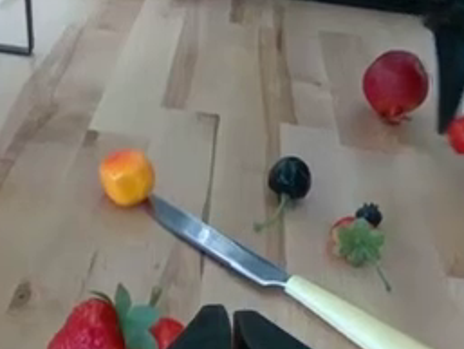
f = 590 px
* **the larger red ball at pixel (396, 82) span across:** 4.5 centimeters.
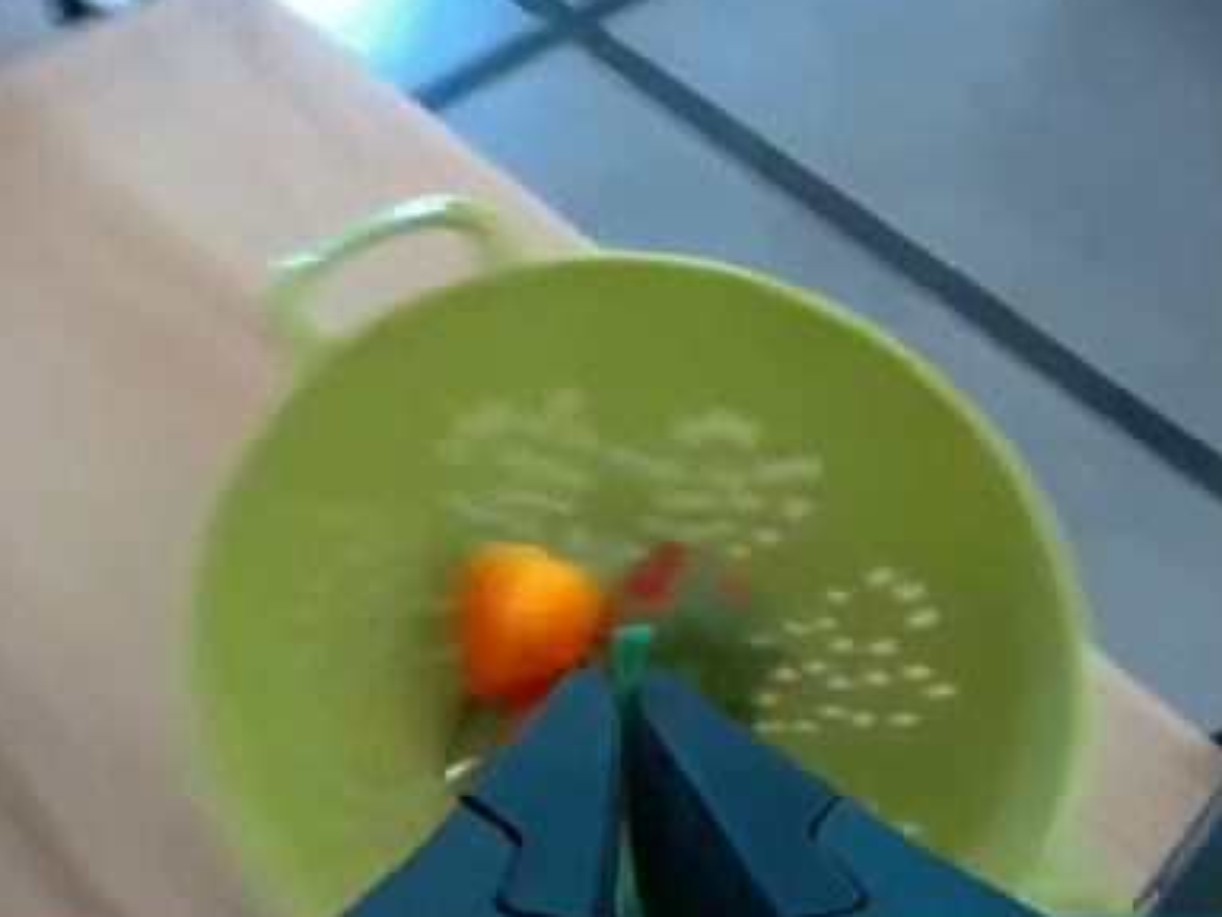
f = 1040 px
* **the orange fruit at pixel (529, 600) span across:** 3.0 centimeters.
